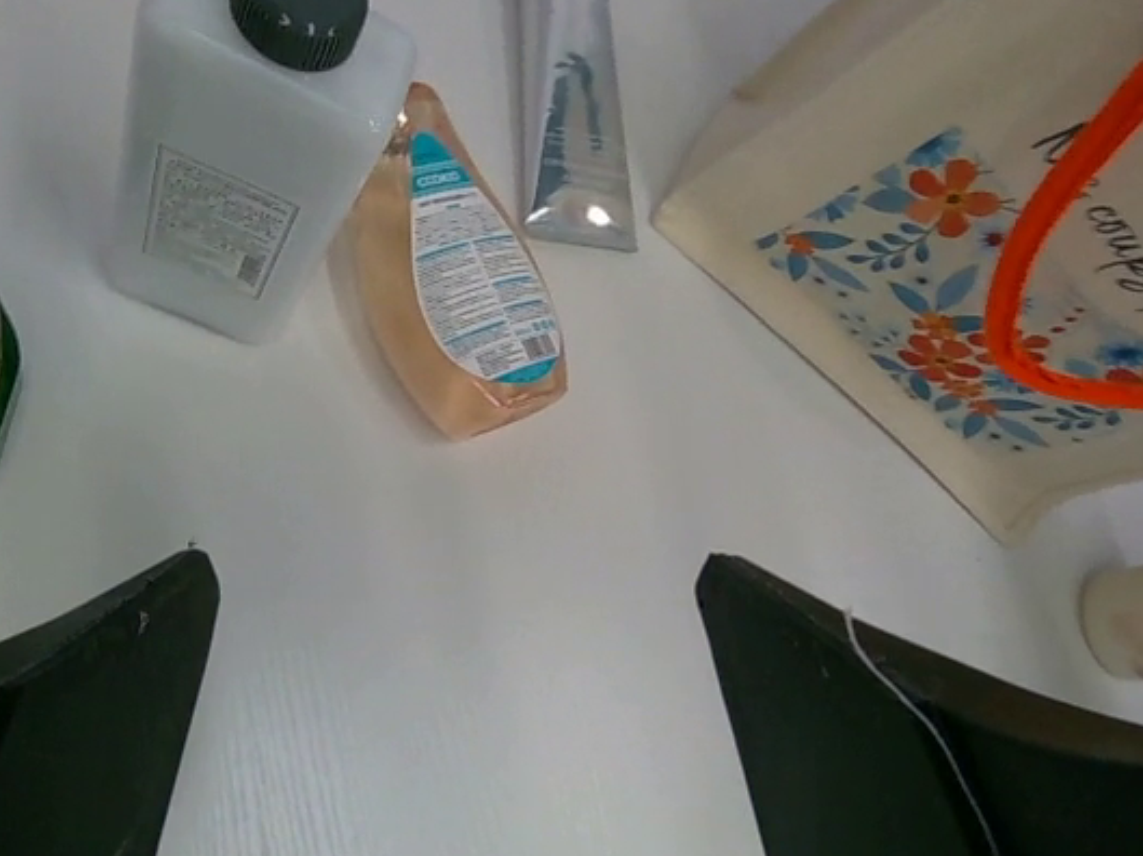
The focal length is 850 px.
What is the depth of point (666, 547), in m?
0.447
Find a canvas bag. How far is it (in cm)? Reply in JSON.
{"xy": [850, 195], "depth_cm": 44.0}
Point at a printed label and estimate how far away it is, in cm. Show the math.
Position in the image: (485, 303)
Opposite edges: (410, 154), (523, 380)
Apparent size = √((523 - 410)² + (380 - 154)²) = 253 px
Physical size ≈ 11.4 cm
Distance = focal length × physical size / apparent size = 850 × 11.4 / 253 = 38.3 cm
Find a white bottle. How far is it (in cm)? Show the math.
Position in the image: (269, 81)
Opposite edges: (133, 80), (365, 175)
Apparent size = √((365 - 133)² + (175 - 80)²) = 251 px
Physical size ≈ 7.0 cm
Distance = focal length × physical size / apparent size = 850 × 7.0 / 251 = 23.7 cm
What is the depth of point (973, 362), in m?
0.485
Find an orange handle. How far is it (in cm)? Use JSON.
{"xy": [1109, 141], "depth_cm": 33.5}
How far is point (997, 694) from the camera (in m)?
0.085
